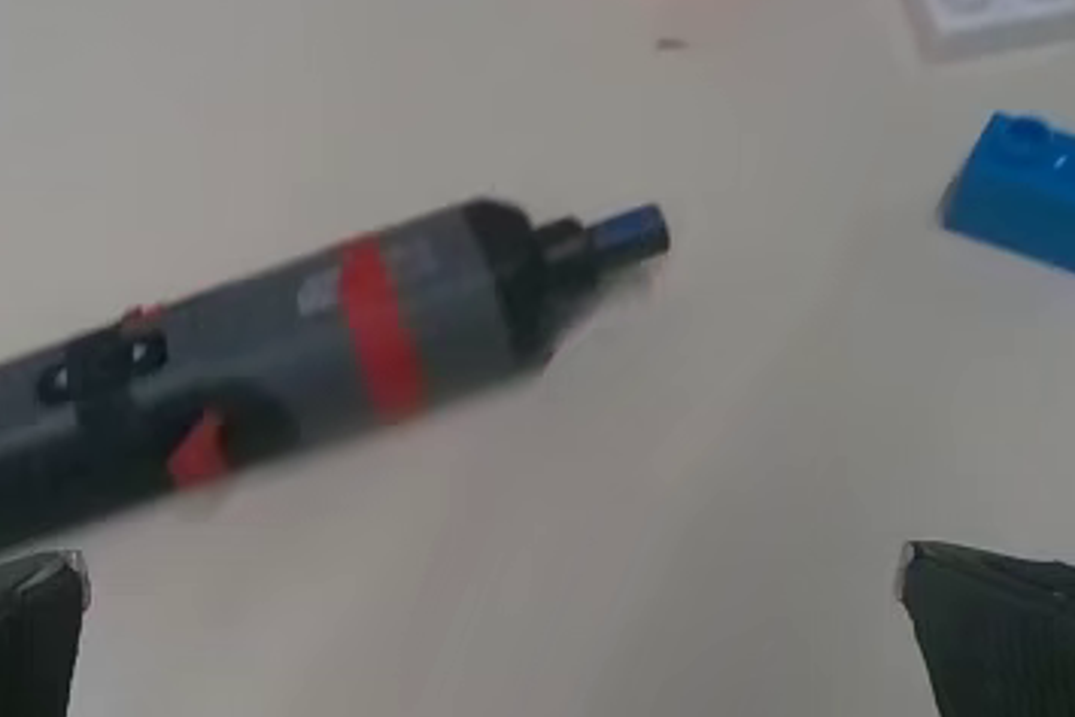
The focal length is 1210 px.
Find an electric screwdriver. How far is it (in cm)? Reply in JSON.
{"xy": [314, 350], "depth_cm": 21.8}
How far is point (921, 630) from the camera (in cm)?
10.2
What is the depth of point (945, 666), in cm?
9.7
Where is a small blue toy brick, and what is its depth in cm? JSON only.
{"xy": [1043, 192], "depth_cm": 22.6}
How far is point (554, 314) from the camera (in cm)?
23.0
